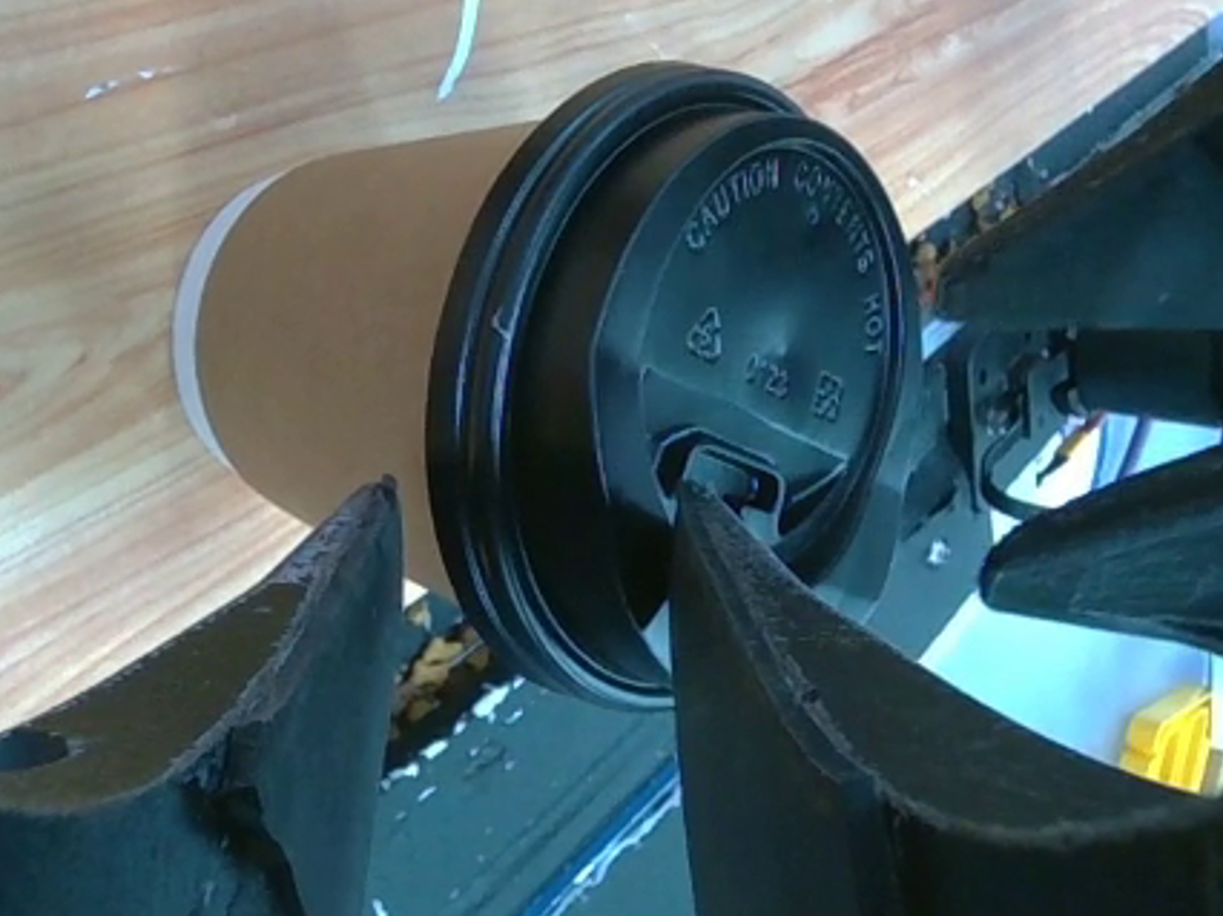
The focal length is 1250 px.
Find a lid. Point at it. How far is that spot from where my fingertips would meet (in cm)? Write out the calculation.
Where the fingertips would meet: pixel (533, 514), depth ≈ 14.9 cm
Lid: pixel (678, 320), depth ≈ 15.3 cm
Ahead = object depth − fingertip depth = 15.3 − 14.9 = 0.4 cm
Right of the fingertips ≈ 1.8 cm
Down from the fingertips ≈ -2.3 cm
Distance = √(ahead² + right² + down²) = √(0.4² + 1.8² + (-2.3)²) = 2.9 cm
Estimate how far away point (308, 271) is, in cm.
18.3
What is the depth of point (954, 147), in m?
0.42
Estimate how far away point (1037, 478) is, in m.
0.50
